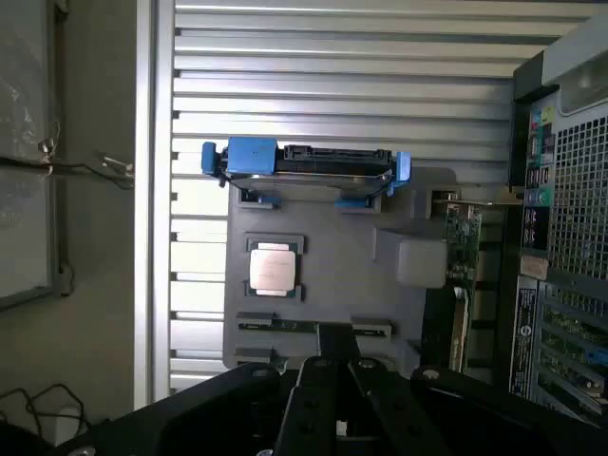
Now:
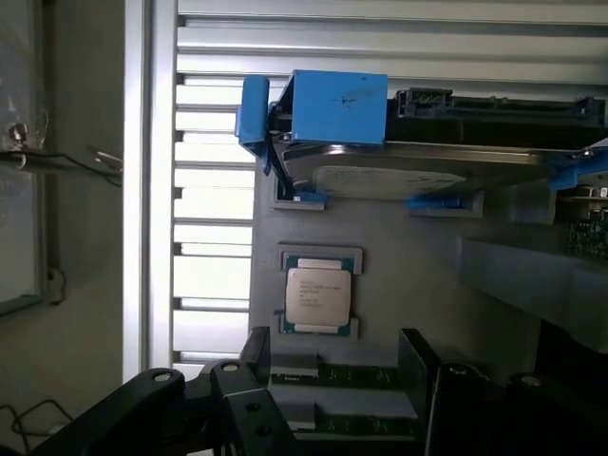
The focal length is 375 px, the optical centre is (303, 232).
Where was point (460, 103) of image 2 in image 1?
[316, 152]
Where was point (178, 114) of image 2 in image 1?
[174, 139]
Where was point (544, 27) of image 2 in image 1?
[435, 78]
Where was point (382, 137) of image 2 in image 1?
[272, 170]
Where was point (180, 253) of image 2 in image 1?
[175, 240]
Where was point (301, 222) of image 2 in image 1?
[262, 217]
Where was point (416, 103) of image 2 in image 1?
[293, 151]
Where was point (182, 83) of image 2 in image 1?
[177, 117]
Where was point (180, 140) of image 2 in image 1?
[176, 157]
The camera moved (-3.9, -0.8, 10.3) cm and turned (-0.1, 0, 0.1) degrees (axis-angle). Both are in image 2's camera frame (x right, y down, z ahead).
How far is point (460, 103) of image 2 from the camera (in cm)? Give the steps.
Match in image 1: (316, 152)
Lens distortion: small
Without the rotation = (316, 152) rotated by (0.1, 0, -0.1) degrees = (316, 151)
Disparity in x = 316 − 460 = -144 px
Pixels from centre = 316 − 303 = 13 px
Depth = (focal length × move right − pixels from centre × move ahead) / disparity = (375 × (-3.9) − 13 × 10.3) / (-144) = (-1462.5 − 133.9) / (-144) = -1596.4 / (-144) = 11.1 cm
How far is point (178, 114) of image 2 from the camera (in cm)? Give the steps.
Match in image 1: (174, 139)
Lens distortion: small
Without the rotation = (174, 139) rotated by (0.1, 0, -0.1) degrees = (174, 139)
Disparity in y = 139 − 114 = 25 px
Pixels from centre = 139 − 232 = -93 px
Depth = (focal length × move down − pixels from centre × move ahead) / disparity = (375 × (-0.8) − (-93) × 10.3) / 25 = (-300 − (-957.9)) / 25 = 657.9 / 25 = 26.3 cm
